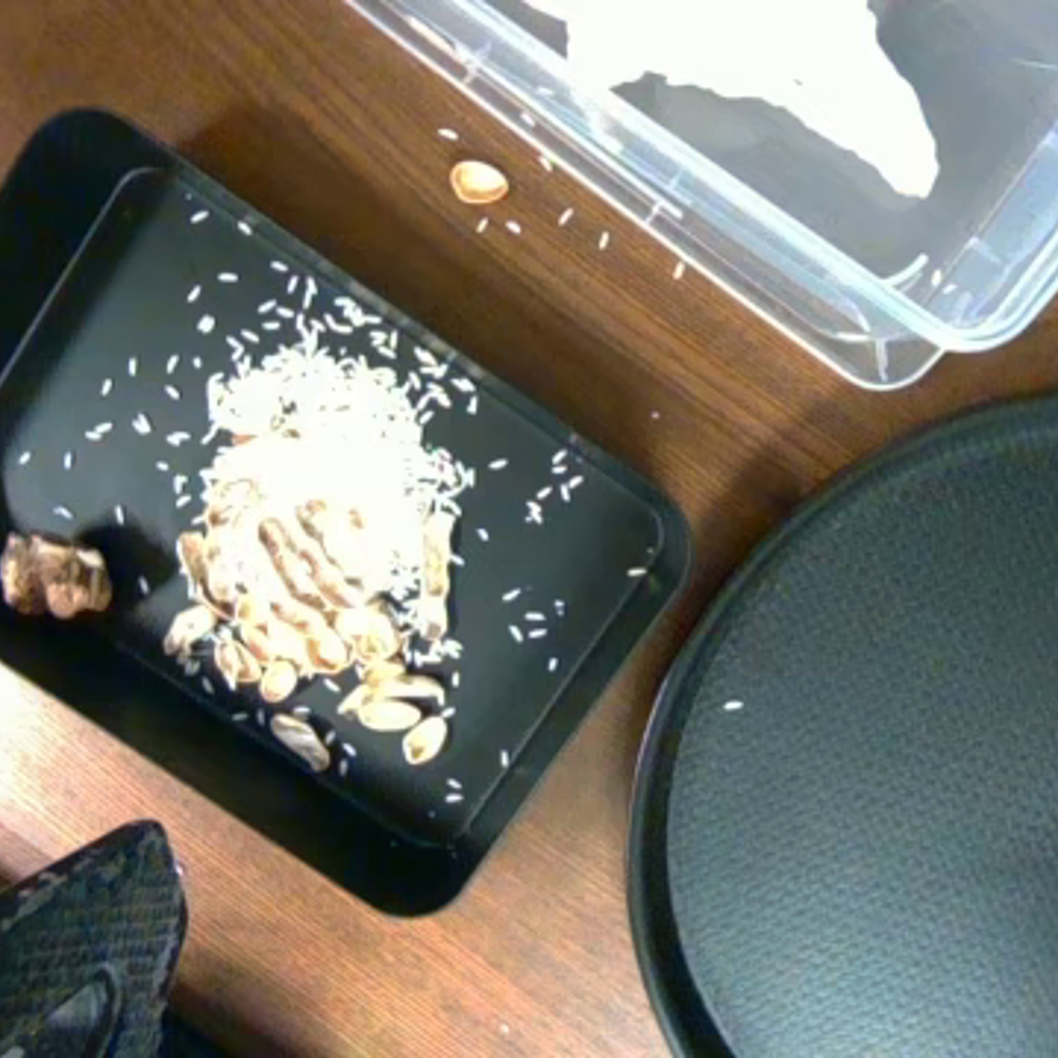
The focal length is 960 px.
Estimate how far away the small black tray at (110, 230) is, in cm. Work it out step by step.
Real size ≈ 19.1 cm
Opposite edges: (110, 730), (392, 307)
Apparent size = √((392 - 110)² + (730 - 307)²) = 508 px
Depth = focal length · real size / apparent size = 960 · 19.1 / 508 = 36.1 cm
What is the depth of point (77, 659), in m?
0.367
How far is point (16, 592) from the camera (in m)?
0.353
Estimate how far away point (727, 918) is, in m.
0.390
